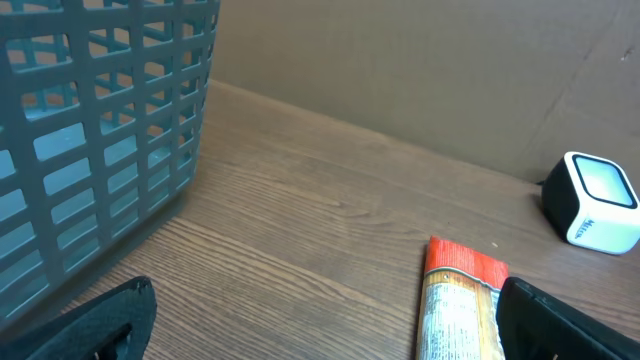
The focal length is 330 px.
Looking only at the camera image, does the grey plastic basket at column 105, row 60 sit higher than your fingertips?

Yes

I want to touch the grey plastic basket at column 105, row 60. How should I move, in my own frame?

Left: 11.3 cm, up: 5.5 cm, forward: 11.0 cm

